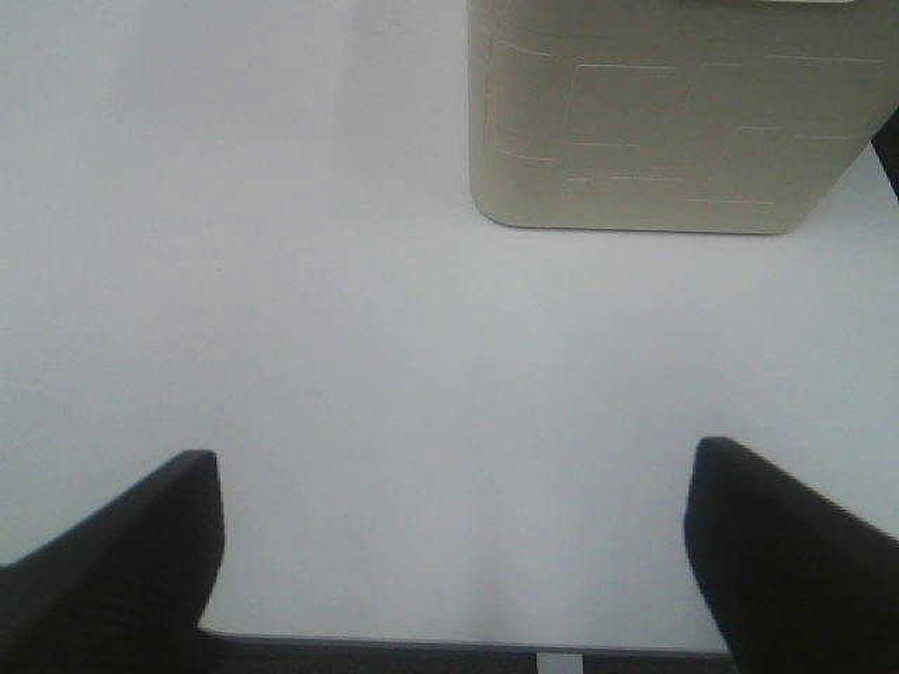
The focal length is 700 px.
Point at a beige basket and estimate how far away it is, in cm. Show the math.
Location: (684, 115)
Endpoints: (471, 116), (888, 116)
Size in the image = 888 - 471 = 417 px
True size ≈ 20.2 cm
Depth = focal length × true size / size in the image = 700 × 20.2 / 417 = 33.9 cm
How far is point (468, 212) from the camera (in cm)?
44.2
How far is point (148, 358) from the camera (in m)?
0.377
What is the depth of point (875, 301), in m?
0.413
